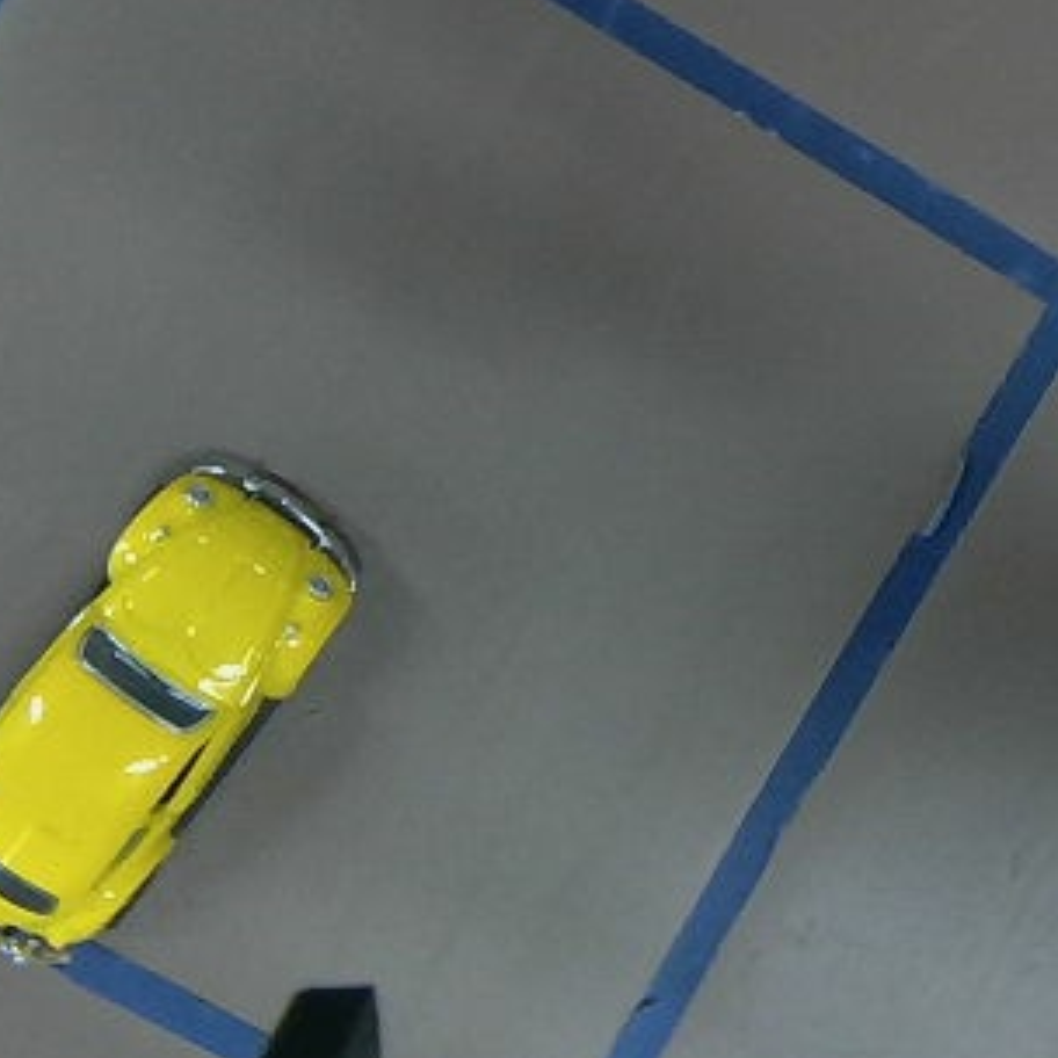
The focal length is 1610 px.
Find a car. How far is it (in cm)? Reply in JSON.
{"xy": [57, 809], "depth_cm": 30.8}
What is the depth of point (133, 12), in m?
0.318
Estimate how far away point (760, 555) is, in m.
0.330
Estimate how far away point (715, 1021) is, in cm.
33.6
